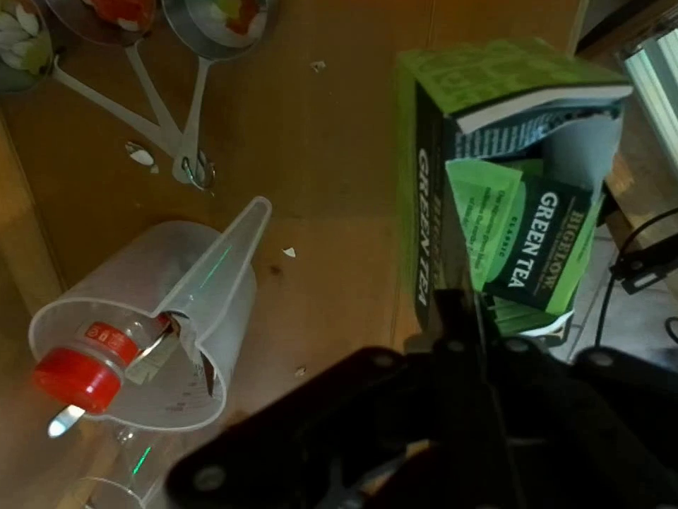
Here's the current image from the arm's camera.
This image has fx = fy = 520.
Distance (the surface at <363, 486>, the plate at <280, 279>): not found
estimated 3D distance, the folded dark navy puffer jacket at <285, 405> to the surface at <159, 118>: folded dark navy puffer jacket not found
the surface at <82, 176> camera depth: 42.8 cm
depth at the surface at <645, 461>: 7.7 cm
